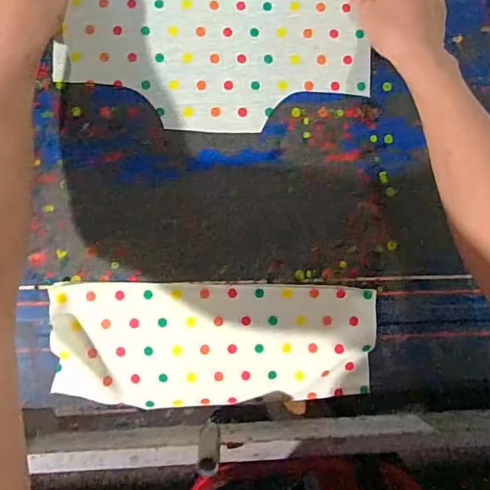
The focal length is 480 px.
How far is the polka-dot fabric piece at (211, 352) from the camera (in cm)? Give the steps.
Edges: (50, 344), (375, 344)
Actual span ~ 32.9 cm
Span in the image = 375 - 50 = 325 px
Distance = focal length * actual span / span in the image = 480 * 32.9 / 325 = 48.6 cm
